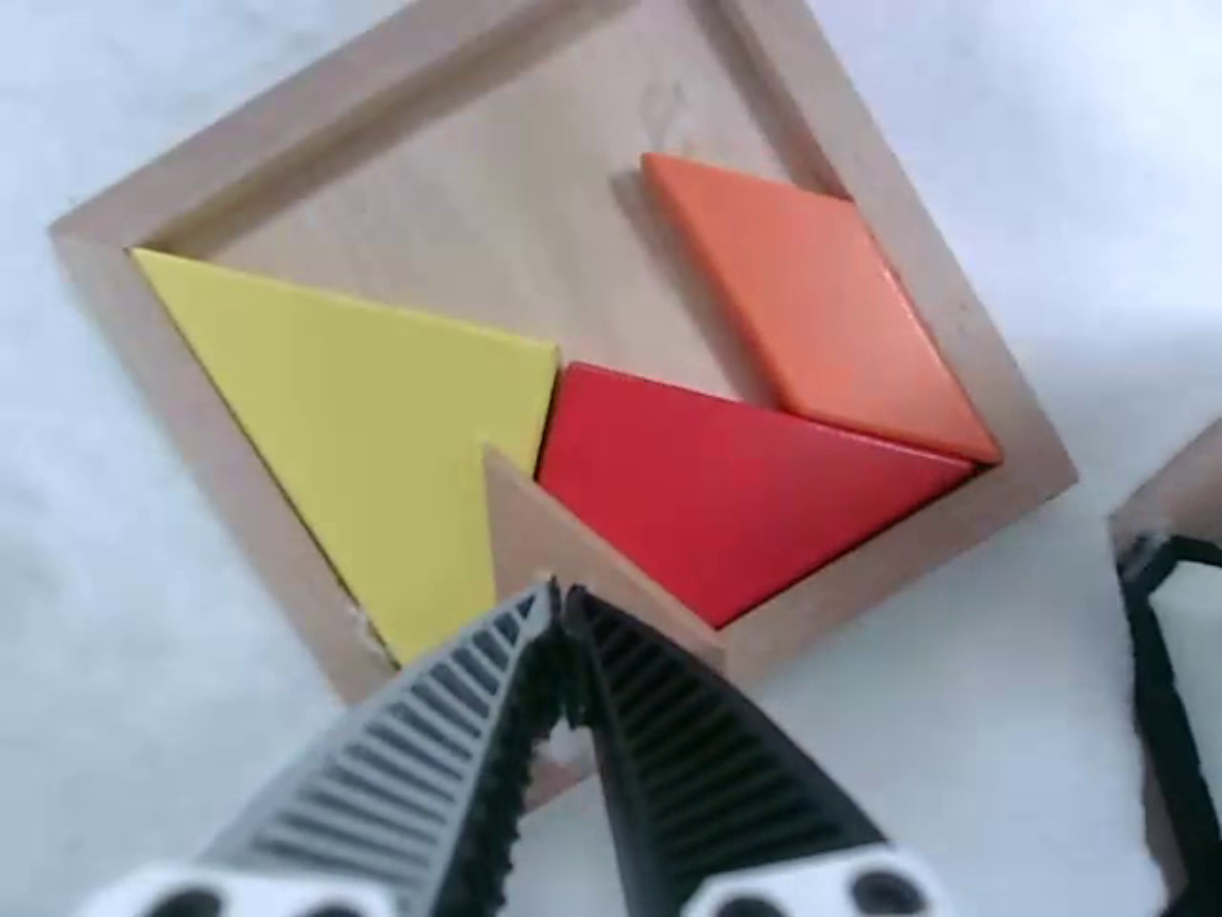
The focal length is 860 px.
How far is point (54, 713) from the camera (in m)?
0.146
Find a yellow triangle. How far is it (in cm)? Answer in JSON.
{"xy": [365, 409], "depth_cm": 13.6}
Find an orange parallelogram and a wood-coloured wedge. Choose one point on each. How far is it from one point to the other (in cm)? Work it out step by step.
Orange parallelogram: at (812, 308), depth ~ 13.6 cm
Wood-coloured wedge: at (575, 554), depth ~ 13.5 cm
Offset across the image ~ 5.4 cm
Depth offset = 13.6 - 13.5 = 0.1 cm
Total distance = sqrt(offset across the image**2 + depth offset**2) = sqrt(5.4**2 + 0.1**2) = 5.4 cm
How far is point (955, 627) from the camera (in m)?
0.147
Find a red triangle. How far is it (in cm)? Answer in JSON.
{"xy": [736, 488], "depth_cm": 13.7}
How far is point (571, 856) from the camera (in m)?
0.146
